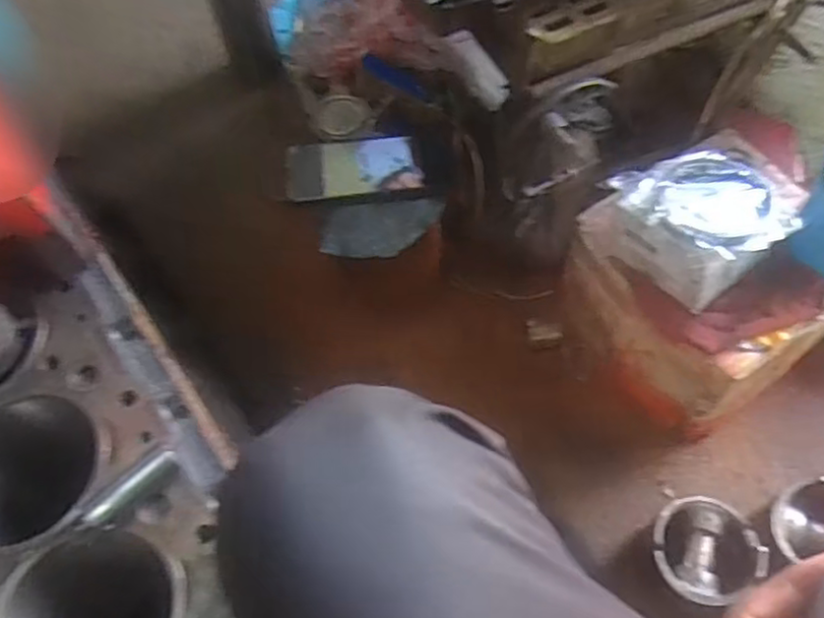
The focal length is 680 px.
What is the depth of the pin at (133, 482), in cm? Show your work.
Opposite edges: (81, 528), (176, 452)
True span parallel to the image plane: about 7.1 cm
Span in the image = sqrt((176 - 81)^2 + (528 - 452)^2) = 122 px
Distance = focal length * true span / span in the image = 680 * 7.1 / 122 = 39.6 cm
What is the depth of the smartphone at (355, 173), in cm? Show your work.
Opposite edges: (286, 175), (420, 162)
True span parallel to the image plane: about 12.9 cm
Span in the image = sqrt((420 - 286)^2 + (175 - 162)^2) = 135 px
Distance = focal length * true span / span in the image = 680 * 12.9 / 135 = 65.0 cm
